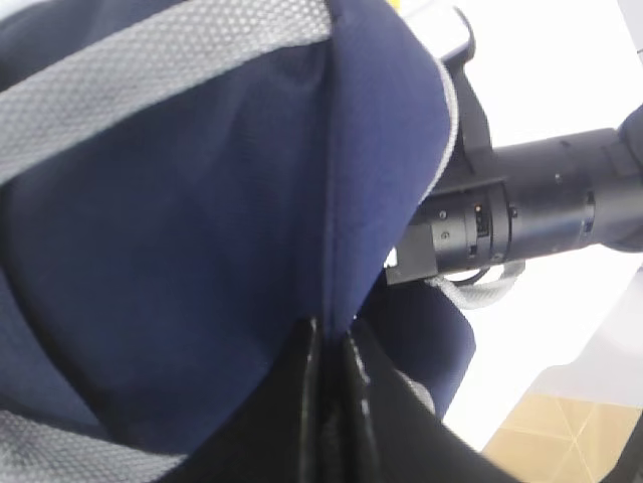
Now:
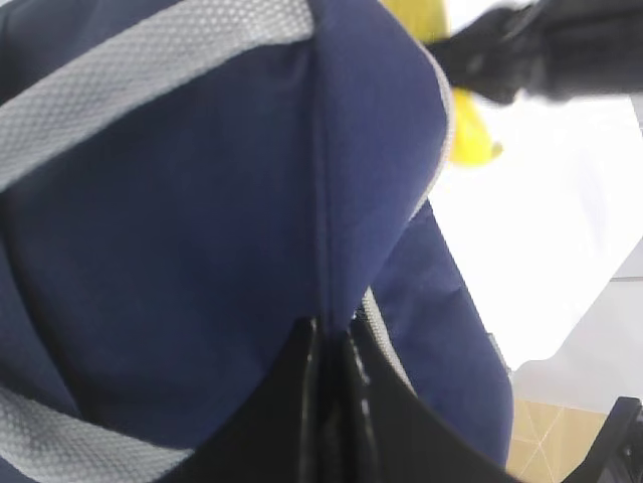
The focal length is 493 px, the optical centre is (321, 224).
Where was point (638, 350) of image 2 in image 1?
out of view
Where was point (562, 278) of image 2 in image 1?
[588, 270]
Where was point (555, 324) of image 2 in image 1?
[582, 318]
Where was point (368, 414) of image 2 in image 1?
on the gripper
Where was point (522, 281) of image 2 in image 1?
[546, 274]
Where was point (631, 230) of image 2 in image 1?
out of view
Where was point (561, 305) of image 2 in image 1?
[588, 298]
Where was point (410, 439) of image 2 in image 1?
on the gripper
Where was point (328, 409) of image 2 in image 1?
on the gripper
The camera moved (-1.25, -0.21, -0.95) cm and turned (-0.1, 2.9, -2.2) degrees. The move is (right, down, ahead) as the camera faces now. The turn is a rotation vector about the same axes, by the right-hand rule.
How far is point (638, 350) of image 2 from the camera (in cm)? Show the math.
In image 1: out of view, so can't triangulate
Depth by eye: about 82.5 cm
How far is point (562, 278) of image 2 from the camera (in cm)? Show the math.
In image 1: (588, 270)
Lens distortion: small
Without the rotation = (588, 270) rotated by (0.1, -2.9, 2.2) degrees = (555, 277)
Parallax in x = 555 - 562 = -7 px, too small to triangulate
Depth by eye: about 53.8 cm
